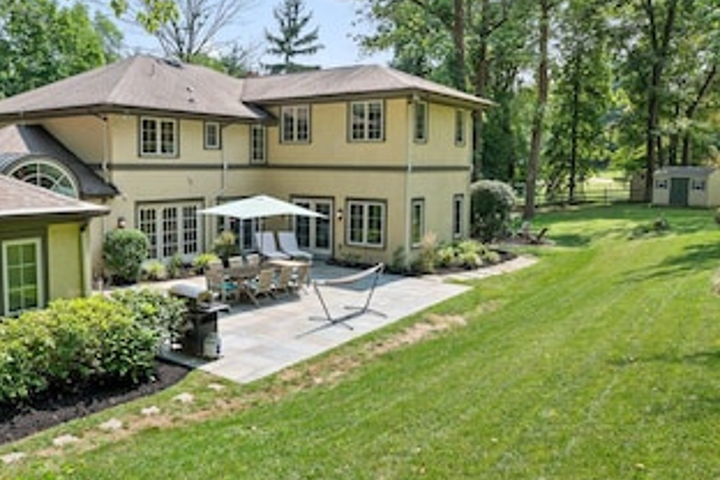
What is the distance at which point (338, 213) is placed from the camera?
58.8 feet

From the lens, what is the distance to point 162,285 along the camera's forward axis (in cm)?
1380

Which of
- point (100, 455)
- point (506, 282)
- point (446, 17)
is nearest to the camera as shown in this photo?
point (100, 455)

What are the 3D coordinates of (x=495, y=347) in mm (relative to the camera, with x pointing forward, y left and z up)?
(9594, -1851, -1498)

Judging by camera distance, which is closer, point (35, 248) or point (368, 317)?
point (35, 248)

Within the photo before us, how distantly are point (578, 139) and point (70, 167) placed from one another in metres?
34.2

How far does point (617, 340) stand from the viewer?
8.94 m

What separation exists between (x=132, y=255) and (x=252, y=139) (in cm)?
637

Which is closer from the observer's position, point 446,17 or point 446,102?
point 446,102

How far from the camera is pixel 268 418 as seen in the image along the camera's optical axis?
7.04 metres

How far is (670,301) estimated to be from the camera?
11.1 m

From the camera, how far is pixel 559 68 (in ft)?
125

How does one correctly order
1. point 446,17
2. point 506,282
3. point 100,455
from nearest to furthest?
point 100,455 → point 506,282 → point 446,17

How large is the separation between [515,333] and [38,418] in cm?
722

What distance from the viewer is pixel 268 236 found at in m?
15.7

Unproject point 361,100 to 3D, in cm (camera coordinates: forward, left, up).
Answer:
(1695, 7, 409)

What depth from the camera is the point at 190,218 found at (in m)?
16.2

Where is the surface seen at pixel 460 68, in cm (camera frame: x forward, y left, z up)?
(2401, -378, 696)

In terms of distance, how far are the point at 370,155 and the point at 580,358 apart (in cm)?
1017

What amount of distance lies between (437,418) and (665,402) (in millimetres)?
2026

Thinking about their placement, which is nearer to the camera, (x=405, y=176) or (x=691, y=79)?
(x=405, y=176)

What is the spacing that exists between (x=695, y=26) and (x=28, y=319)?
34380 millimetres

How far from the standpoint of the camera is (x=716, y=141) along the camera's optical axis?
41099 millimetres
